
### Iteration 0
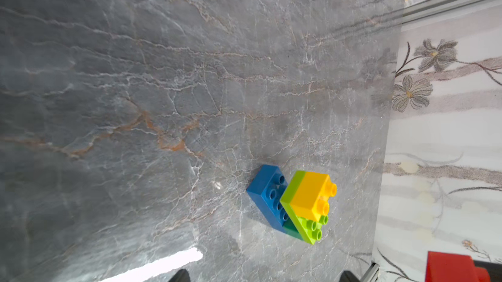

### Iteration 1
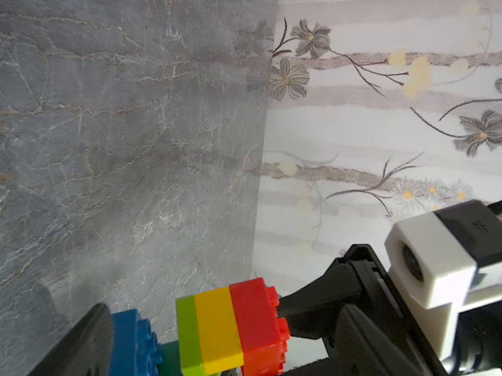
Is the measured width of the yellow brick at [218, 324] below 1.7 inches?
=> yes
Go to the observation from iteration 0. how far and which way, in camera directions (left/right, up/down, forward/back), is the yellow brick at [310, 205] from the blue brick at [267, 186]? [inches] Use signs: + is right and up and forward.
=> (+1.2, -0.4, -1.4)
